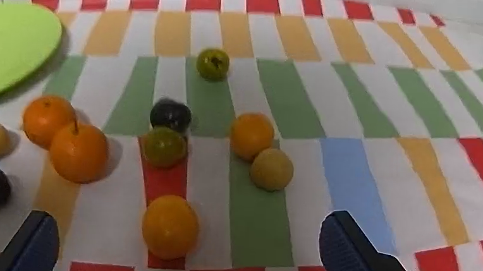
To fit around the yellow fruit at 272,172, the fingers should spread 0.027 m.
The z-distance from the camera to the yellow fruit at 272,172 is 0.241 m.
